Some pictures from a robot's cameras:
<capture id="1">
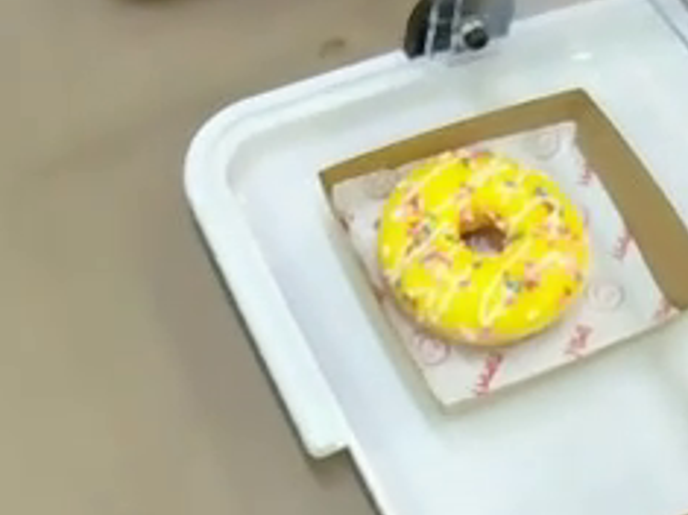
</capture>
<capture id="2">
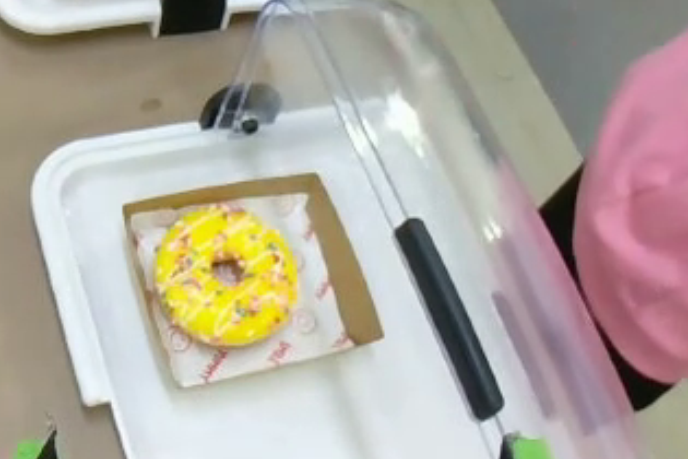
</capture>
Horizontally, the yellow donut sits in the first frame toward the right.
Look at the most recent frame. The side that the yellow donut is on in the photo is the left.
